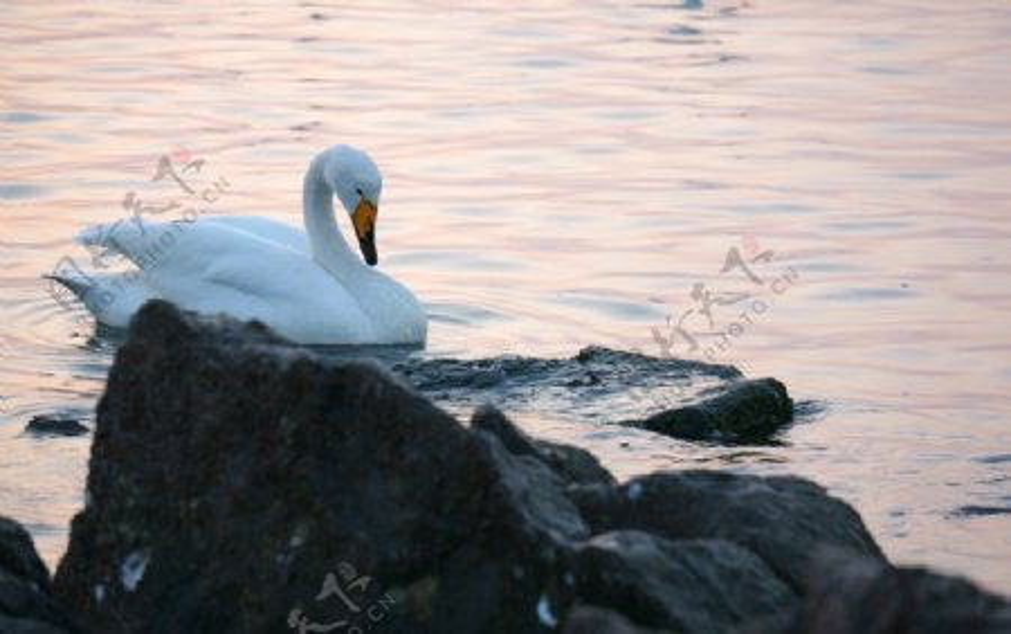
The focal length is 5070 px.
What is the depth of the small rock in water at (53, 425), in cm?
1918.7
